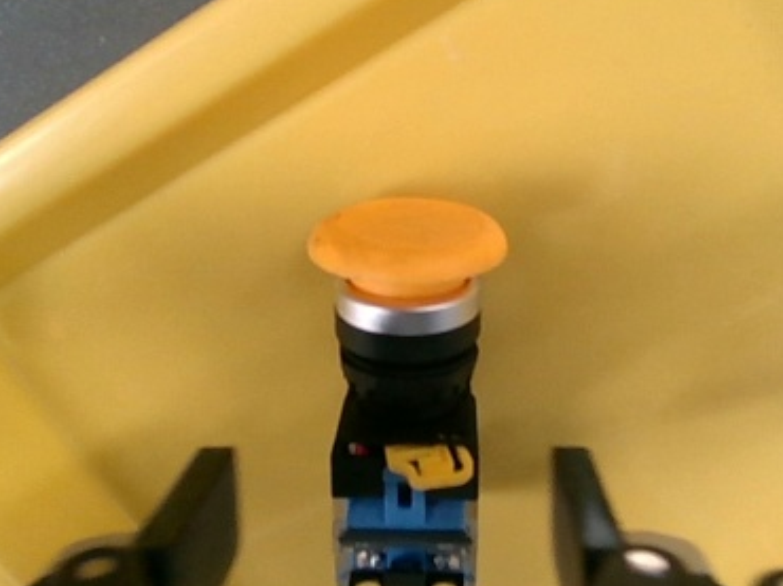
Operator: the orange-yellow-capped button at column 403, row 248, width
Tell me briefly.
Robot: roughly 1.4 inches
